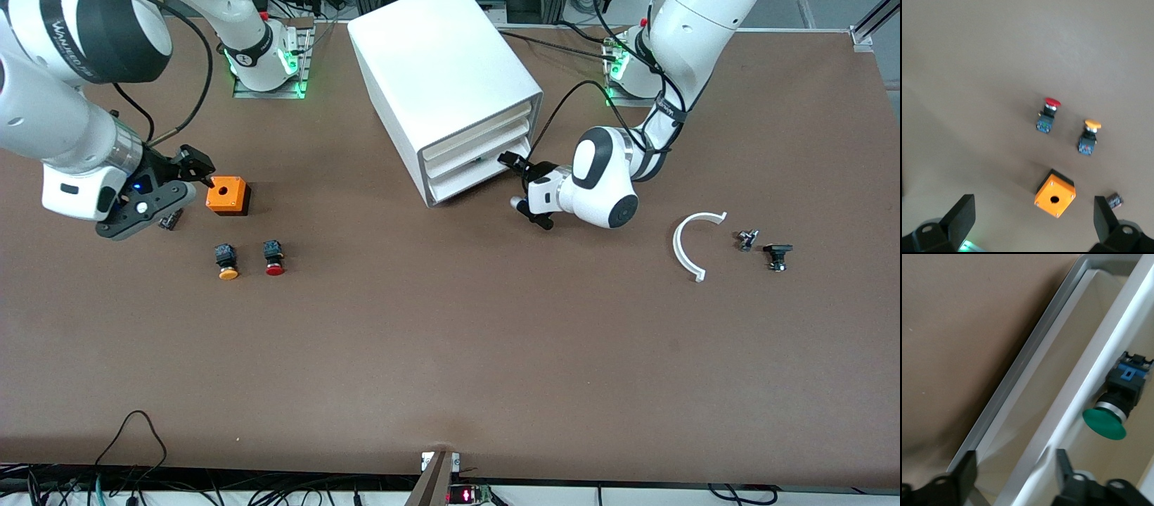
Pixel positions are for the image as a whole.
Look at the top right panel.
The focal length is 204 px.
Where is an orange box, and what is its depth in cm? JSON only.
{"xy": [1055, 193], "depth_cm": 47.7}
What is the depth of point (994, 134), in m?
0.511
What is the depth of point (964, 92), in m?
0.487
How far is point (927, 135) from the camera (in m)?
0.520
